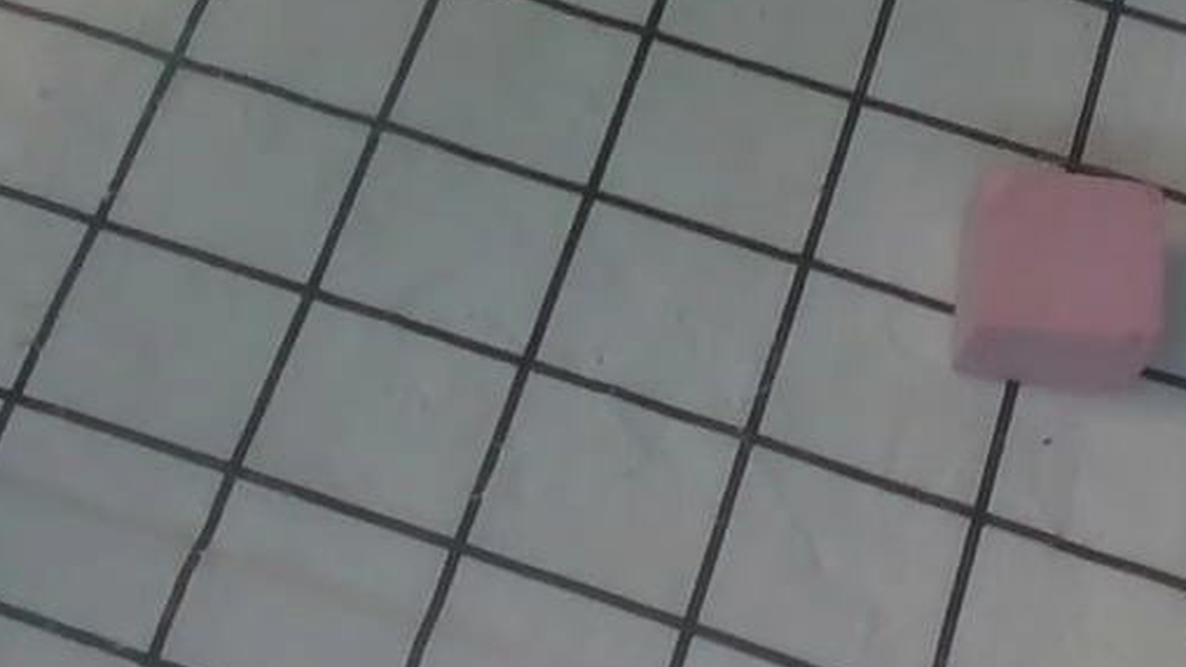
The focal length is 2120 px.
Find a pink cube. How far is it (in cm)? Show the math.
Position in the image: (1067, 230)
Opposite edges: (1048, 384), (1074, 175)
Size in pixels = √((1074 − 1048)² + (384 − 175)²) = 211 px
True size ≈ 4.2 cm
Distance = focal length × true size ÷ size in pixels = 2120 × 4.2 ÷ 211 = 42.2 cm
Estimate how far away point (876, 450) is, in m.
0.43
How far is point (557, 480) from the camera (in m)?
0.43
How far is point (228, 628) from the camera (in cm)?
41.6
